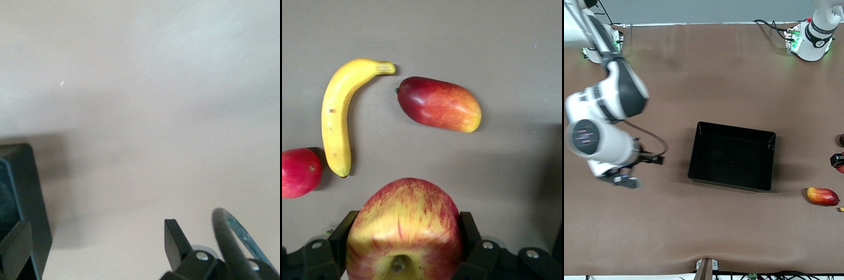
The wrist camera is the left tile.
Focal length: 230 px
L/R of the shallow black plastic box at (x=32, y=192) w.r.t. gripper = left
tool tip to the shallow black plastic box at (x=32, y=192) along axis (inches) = 9
